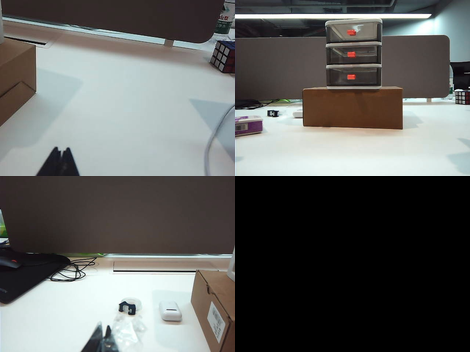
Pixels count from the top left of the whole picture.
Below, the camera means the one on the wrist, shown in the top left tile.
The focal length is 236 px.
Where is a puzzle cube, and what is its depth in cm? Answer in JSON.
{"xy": [229, 57], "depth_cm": 53.9}
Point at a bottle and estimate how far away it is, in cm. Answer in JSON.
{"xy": [230, 4], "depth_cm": 69.4}
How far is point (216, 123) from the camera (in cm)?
38.9
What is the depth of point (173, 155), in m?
0.32
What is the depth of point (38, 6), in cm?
70.0
